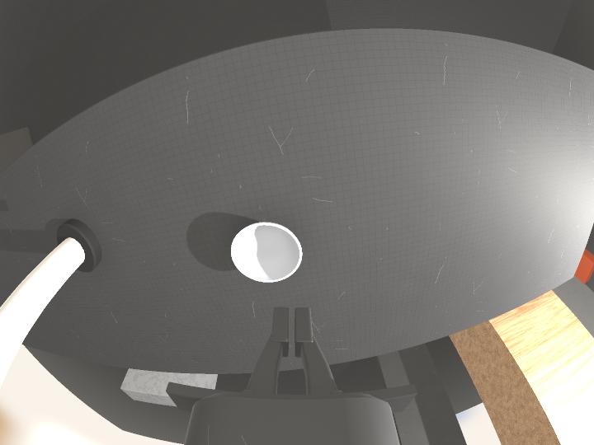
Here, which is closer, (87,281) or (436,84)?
(436,84)

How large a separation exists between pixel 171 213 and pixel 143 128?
11.2 cm

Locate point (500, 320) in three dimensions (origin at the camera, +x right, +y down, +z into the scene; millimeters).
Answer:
(937, 454, 873)

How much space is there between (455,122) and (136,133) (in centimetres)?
38.0

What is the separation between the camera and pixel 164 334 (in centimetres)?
40.5

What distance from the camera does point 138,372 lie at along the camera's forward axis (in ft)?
4.569

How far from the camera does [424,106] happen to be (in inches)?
9.79

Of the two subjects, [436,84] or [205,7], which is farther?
[205,7]

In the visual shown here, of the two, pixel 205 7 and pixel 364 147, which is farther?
pixel 205 7

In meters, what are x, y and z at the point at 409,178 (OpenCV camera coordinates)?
(0.135, -0.053, 0.288)

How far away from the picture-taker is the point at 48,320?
41.5cm

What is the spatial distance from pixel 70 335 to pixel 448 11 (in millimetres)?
1809

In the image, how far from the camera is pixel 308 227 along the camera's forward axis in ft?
1.027

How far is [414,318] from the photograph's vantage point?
402 mm

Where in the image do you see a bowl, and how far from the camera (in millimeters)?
[266,252], 323 millimeters

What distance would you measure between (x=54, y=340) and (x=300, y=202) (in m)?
0.821

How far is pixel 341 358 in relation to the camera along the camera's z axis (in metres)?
0.445

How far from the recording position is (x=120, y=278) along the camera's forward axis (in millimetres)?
346
